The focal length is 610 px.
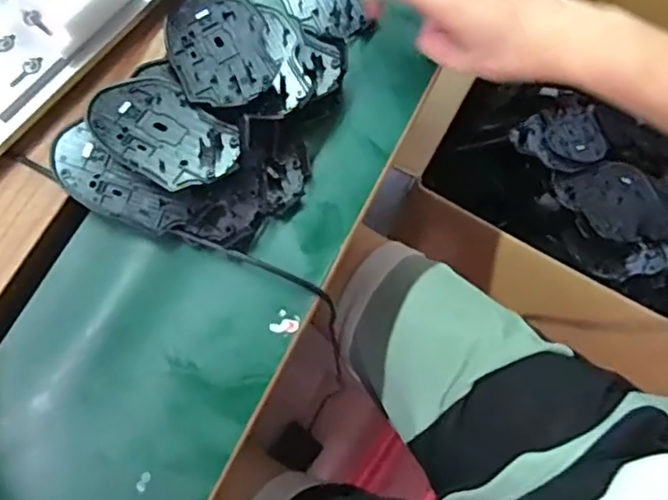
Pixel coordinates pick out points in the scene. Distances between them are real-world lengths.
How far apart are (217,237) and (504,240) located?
19.07 inches

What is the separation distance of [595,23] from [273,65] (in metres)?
0.210

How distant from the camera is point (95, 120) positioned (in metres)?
0.395

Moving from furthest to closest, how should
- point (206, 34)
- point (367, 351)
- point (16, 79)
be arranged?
point (367, 351)
point (206, 34)
point (16, 79)

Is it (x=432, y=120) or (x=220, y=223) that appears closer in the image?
(x=220, y=223)

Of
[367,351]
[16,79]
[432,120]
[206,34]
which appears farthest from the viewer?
[432,120]

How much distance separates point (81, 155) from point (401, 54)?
0.260 meters

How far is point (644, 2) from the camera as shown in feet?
3.132

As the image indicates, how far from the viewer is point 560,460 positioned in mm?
527

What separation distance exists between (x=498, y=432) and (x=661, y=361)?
0.237 m

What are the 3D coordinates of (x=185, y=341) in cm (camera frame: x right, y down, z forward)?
(-10.3, 6.2, 41.8)

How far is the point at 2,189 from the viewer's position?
398 millimetres

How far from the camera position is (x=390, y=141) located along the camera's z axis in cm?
45.9

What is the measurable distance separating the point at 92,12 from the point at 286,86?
146 millimetres

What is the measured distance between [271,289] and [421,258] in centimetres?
24.5

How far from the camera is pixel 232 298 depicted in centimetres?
42.5

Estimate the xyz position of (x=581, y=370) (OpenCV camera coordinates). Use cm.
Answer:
(20.9, 9.9, 57.8)

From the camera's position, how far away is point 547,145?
874 millimetres

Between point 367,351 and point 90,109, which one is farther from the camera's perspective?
point 367,351

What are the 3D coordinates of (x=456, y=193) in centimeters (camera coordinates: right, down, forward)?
(17.8, -8.9, 93.2)

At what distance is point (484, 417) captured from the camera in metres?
0.560

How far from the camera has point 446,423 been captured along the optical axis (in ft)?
1.896

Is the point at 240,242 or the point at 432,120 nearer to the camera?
the point at 240,242
